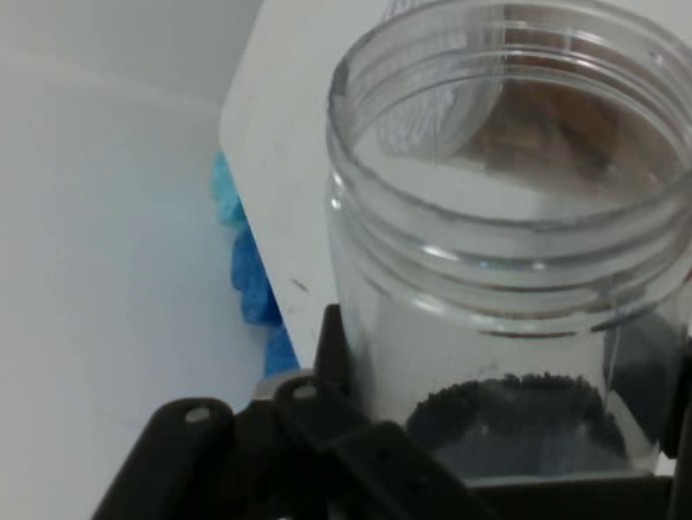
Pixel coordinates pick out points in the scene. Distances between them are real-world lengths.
[INFO] point-to-point distance pixel column 329, row 408–pixel column 320, row 311: 46 cm
[INFO] point-to-point distance pixel column 608, row 506–pixel column 517, row 414: 4 cm
[INFO] point-to-point distance pixel column 36, row 470–pixel column 586, row 448: 56 cm
[INFO] pixel column 586, row 448 depth (from camera): 16 cm
